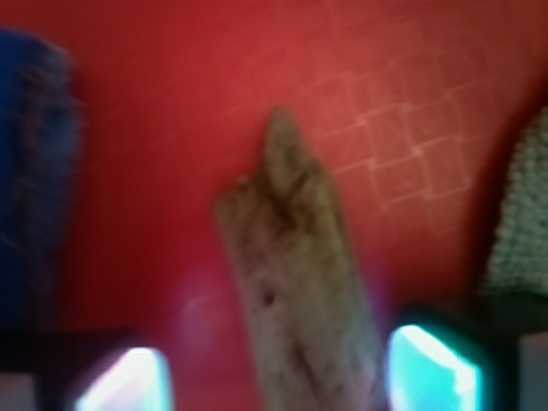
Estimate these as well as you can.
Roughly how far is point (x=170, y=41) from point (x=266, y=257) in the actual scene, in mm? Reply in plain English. The distance from point (x=170, y=41) to point (x=266, y=257) is 44 millimeters.
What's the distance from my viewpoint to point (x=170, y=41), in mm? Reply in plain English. The estimated depth of point (x=170, y=41) from the camera is 61 millimeters.
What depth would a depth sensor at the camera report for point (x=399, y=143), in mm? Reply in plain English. The z-distance from the camera to point (x=399, y=143) is 61 millimeters.
